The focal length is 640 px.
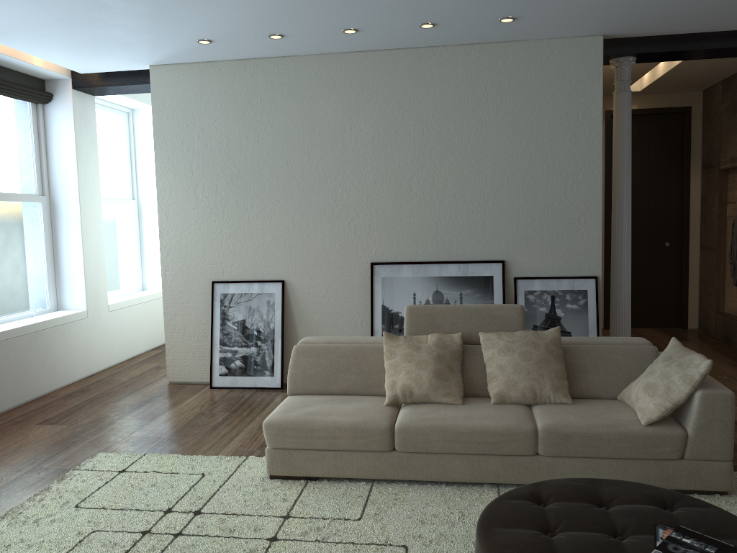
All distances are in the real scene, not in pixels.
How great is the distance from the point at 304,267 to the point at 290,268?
13 cm

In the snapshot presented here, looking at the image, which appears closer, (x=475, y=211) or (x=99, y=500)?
(x=99, y=500)

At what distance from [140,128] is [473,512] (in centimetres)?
671

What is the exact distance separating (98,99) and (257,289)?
3339 millimetres

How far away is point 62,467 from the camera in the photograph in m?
4.08

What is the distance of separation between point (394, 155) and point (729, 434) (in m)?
3.42

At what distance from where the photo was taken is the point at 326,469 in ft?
12.1

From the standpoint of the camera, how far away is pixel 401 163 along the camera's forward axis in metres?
5.64

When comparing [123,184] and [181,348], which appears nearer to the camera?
[181,348]

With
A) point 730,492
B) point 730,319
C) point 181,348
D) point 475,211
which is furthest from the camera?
point 730,319

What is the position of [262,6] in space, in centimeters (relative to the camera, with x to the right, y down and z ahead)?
(-73, -185, 436)

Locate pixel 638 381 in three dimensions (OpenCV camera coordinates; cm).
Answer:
(156, 60, 367)

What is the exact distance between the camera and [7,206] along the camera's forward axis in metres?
5.90

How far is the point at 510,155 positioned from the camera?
550 centimetres

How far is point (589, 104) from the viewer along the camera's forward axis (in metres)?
5.36

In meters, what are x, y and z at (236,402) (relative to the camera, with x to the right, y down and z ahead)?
(-1.13, 1.08, 5.44)

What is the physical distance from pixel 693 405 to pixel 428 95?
3351mm

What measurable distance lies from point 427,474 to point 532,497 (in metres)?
1.00

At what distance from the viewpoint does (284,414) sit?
3.81 meters

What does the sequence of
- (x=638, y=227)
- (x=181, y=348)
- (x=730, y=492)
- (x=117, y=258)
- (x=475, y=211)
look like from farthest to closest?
(x=638, y=227)
(x=117, y=258)
(x=181, y=348)
(x=475, y=211)
(x=730, y=492)

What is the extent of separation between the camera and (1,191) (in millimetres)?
5878

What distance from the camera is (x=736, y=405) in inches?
196

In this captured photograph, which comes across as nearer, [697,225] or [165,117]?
[165,117]
